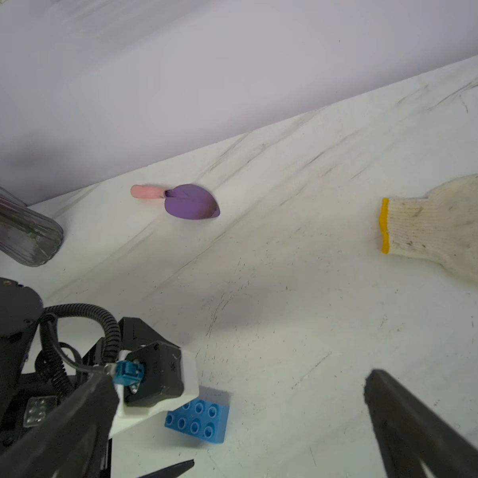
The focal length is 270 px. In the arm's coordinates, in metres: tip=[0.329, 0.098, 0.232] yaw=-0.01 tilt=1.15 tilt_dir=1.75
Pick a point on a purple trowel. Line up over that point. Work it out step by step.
Purple trowel: pixel (189, 201)
Going straight down, the gripper lands at: (325, 428)
Gap right in the image: about -0.164 m
Gap up in the image: about 0.298 m
Image right, in the arm's axes = (cos(yaw), sin(yaw)) = (cos(-0.01), sin(-0.01)) = (1.000, -0.010)
Image up, in the arm's axes = (-sin(yaw), cos(yaw)) = (0.010, 1.000)
Move = gap right * image right + gap up * image up = -0.164 * (1.000, -0.010) + 0.298 * (0.010, 1.000) = (-0.161, 0.300) m
New position = tip + move = (0.329, 0.098) + (-0.161, 0.300) = (0.168, 0.398) m
Distance to move = sqrt((-0.161)^2 + 0.300^2) = 0.340 m
Lined up to begin with (within 0.02 m)? 0.340 >= 0.02, so no
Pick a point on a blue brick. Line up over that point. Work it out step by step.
Blue brick: pixel (200, 419)
Going straight down, the gripper lands at: (325, 428)
Gap right in the image: about -0.123 m
Gap up in the image: about 0.008 m
Image right, in the arm's axes = (cos(yaw), sin(yaw)) = (cos(-0.01), sin(-0.01)) = (1.000, -0.010)
Image up, in the arm's axes = (-sin(yaw), cos(yaw)) = (0.010, 1.000)
Move = gap right * image right + gap up * image up = -0.123 * (1.000, -0.010) + 0.008 * (0.010, 1.000) = (-0.123, 0.009) m
New position = tip + move = (0.329, 0.098) + (-0.123, 0.009) = (0.206, 0.107) m
Distance to move = sqrt((-0.123)^2 + 0.009^2) = 0.123 m
Lined up to begin with (within 0.02 m)? 0.123 >= 0.02, so no
